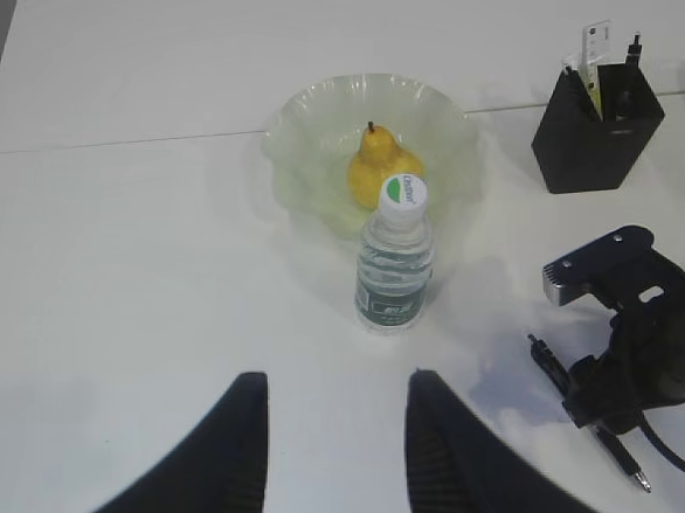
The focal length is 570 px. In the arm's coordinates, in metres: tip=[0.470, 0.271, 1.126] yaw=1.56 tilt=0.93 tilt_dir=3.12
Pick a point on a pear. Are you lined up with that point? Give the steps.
Pear: pixel (378, 164)
Where the gripper would land if lowered straight down: below the picture
Offset right in the picture: about 0.047 m
Offset up in the picture: about 0.328 m
Picture right, in the arm's axes = (cos(yaw), sin(yaw)) = (cos(1.56), sin(1.56)) = (0.011, 1.000)
Picture up, in the arm's axes = (-sin(yaw), cos(yaw)) = (-1.000, 0.011)
Move = offset right * picture right + offset up * picture up = 0.047 * (0.011, 1.000) + 0.328 * (-1.000, 0.011) = (-0.327, 0.051) m
Goal = tip + move = (0.470, 0.271) + (-0.327, 0.051) = (0.143, 0.322) m
Distance to move = sqrt((-0.327)^2 + 0.051^2) = 0.331 m
Lined up (within 0.02 m)? 0.331 >= 0.02, so no
